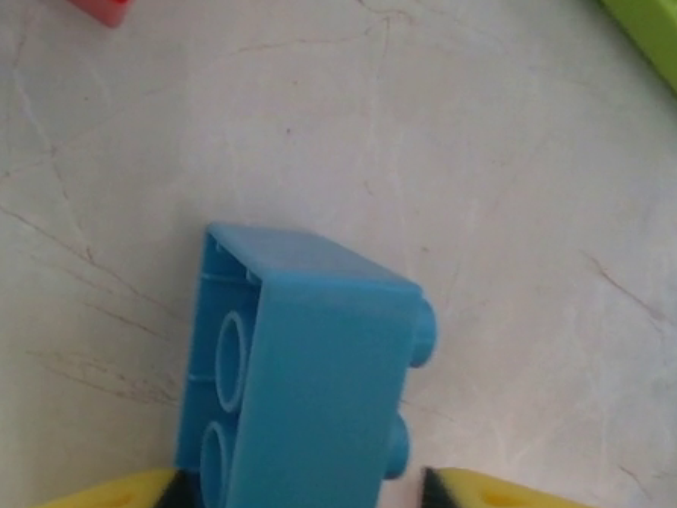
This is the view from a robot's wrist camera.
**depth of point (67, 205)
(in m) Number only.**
0.079

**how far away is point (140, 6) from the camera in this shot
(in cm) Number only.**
7.7

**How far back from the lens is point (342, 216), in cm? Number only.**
9.5

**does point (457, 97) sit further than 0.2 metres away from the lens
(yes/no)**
No

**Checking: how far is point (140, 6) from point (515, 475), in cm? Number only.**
11.0

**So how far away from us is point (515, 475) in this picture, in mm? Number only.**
124

